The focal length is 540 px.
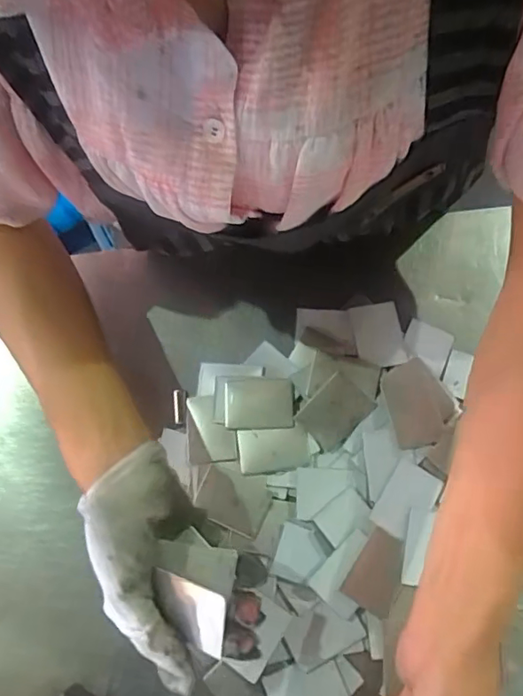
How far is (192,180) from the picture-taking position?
24.6 cm

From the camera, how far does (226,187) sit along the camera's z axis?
0.246 m

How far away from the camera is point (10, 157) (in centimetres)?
29.0

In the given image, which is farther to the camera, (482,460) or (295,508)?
(295,508)

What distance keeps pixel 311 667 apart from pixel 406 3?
0.363 m

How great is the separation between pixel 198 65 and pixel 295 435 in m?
0.239

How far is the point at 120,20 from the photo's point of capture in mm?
206

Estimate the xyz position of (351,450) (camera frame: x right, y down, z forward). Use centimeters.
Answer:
(6.2, 7.1, 37.3)

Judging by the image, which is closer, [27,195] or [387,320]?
[27,195]

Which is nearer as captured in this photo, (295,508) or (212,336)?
(295,508)

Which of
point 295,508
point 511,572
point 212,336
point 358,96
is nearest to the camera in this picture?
point 358,96

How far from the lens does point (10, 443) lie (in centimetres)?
41.0

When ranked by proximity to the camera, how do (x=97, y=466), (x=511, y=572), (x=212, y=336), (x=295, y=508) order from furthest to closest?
(x=212, y=336) → (x=295, y=508) → (x=97, y=466) → (x=511, y=572)

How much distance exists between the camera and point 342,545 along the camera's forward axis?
351 millimetres

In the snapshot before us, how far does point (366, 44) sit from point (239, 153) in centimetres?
6.8

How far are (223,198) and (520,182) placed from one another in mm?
138

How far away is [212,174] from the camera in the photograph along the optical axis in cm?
24.5

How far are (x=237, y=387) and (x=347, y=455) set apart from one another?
3.60 inches

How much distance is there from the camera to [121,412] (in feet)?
1.049

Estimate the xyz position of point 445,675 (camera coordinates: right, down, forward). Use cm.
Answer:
(8.4, 14.9, 24.6)

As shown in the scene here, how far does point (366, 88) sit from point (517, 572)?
0.746 ft

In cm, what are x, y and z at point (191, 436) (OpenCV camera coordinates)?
(-5.0, 6.4, 38.8)

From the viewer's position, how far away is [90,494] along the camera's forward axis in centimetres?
28.5
